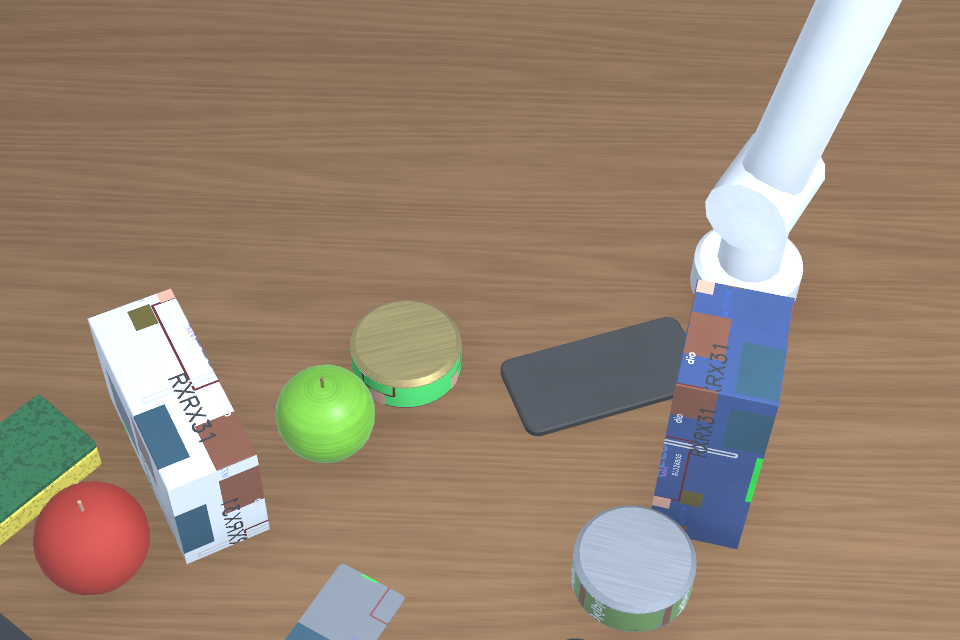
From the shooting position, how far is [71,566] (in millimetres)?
1006

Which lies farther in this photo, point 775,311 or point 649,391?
point 649,391

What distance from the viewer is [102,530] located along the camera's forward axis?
1009 mm

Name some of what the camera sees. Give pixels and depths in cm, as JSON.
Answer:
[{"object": "can", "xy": [406, 353], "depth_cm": 114.8}]

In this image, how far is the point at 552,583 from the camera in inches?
41.95

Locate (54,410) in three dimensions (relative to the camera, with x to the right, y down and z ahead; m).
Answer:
(-0.314, 0.067, 1.117)

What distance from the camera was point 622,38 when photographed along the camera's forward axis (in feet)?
4.71

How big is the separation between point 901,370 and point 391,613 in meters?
0.45

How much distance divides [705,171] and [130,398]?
0.55m

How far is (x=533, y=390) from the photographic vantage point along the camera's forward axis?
1.16 metres

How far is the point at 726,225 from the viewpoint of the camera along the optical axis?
1.15 m

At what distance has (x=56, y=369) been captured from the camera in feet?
3.86

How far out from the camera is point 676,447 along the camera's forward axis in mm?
1009

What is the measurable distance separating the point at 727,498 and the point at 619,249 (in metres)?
0.29

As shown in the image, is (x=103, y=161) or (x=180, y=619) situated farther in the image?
(x=103, y=161)

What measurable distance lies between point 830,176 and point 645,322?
0.25 m

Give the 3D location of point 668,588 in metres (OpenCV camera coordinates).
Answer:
(0.128, 0.182, 1.025)

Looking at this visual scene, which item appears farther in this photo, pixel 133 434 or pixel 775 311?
pixel 133 434
